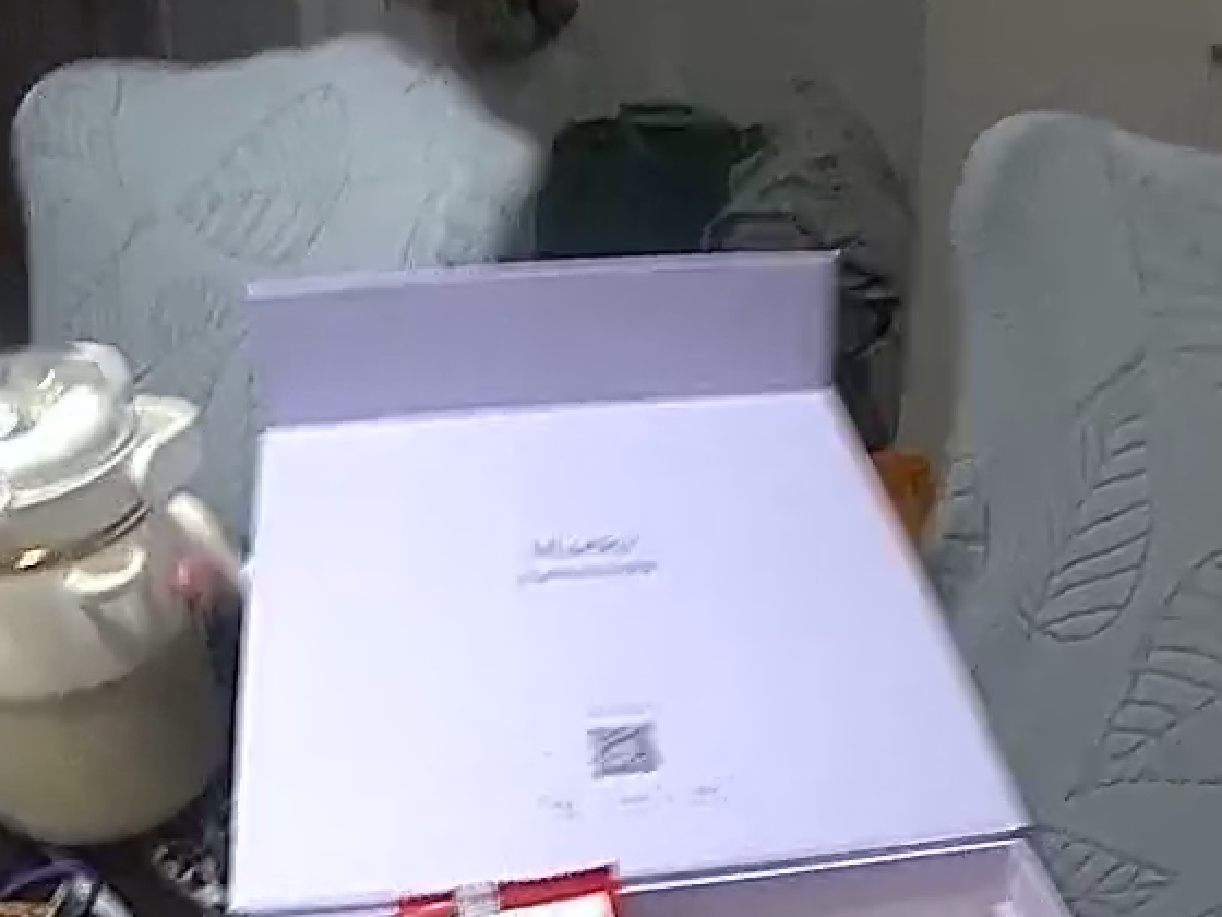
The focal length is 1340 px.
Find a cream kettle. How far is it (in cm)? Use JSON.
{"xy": [64, 562], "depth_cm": 39.7}
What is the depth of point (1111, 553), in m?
0.532
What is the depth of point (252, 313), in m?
0.484
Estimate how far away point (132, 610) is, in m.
0.411
